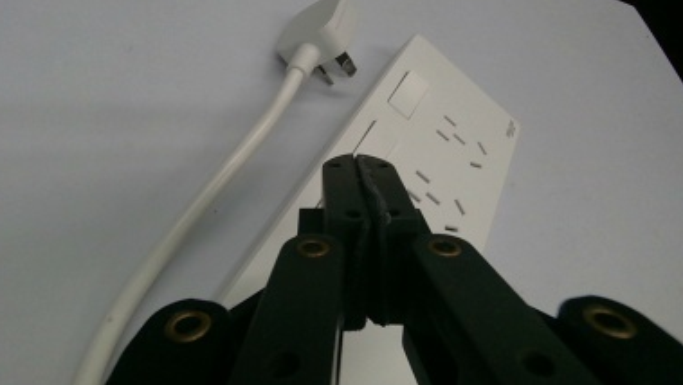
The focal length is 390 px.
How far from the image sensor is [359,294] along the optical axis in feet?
0.272

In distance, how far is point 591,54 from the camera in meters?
0.388

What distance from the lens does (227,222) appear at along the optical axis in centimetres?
15.7

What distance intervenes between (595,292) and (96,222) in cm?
27.3

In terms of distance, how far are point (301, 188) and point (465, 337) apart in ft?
0.340

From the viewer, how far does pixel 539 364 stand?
5.2 centimetres

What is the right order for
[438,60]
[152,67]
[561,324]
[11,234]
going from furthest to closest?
1. [438,60]
2. [152,67]
3. [11,234]
4. [561,324]

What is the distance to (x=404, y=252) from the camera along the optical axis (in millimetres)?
80

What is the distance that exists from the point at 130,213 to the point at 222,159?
0.043m

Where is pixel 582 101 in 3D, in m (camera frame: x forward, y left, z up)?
(0.338, -0.206, 0.078)

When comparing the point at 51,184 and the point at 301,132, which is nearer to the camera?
the point at 51,184

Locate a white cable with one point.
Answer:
[199, 200]

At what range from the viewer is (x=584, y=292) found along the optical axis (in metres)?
0.242

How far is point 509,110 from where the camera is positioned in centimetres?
28.1

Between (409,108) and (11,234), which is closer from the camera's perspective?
(11,234)

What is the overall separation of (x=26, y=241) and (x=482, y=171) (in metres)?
0.193

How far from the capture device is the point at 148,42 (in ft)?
0.558

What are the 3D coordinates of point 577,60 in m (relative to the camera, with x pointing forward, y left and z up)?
(0.367, -0.219, 0.123)
